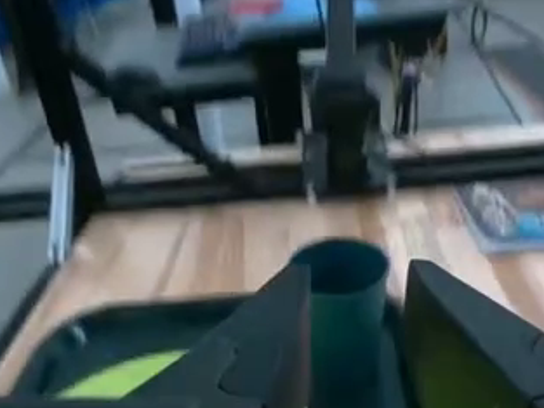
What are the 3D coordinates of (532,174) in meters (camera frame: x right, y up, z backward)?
(0.370, 0.042, -0.776)

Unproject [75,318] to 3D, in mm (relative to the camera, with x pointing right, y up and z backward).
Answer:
(-198, -116, -585)

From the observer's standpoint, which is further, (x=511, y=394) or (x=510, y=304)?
(x=510, y=304)

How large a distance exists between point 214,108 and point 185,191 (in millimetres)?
474

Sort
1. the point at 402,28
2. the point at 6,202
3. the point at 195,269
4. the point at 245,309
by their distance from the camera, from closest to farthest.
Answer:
the point at 245,309, the point at 195,269, the point at 6,202, the point at 402,28

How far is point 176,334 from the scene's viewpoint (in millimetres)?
573

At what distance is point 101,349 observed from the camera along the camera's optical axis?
56.8 centimetres

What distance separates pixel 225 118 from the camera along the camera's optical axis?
125.8cm

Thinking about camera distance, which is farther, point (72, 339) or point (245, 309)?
point (72, 339)

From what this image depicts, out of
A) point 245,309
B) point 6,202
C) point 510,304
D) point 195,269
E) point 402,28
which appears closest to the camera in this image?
point 245,309

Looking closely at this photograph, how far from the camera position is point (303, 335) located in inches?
3.35

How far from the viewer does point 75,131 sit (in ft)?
2.620

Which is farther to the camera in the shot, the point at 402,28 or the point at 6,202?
the point at 402,28

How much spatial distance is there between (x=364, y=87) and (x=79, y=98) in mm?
411

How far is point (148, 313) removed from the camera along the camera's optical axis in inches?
23.02

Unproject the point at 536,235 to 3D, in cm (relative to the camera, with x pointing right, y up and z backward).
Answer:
(31.0, -3.7, -64.3)

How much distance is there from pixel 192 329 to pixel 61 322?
15.7 cm

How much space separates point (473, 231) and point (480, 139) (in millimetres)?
270

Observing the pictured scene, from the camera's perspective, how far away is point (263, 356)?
0.069 metres

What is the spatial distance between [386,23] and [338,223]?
0.561 meters

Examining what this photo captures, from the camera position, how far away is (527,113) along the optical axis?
3.316m

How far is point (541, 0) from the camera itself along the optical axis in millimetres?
5028

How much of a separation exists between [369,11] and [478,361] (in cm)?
115.1
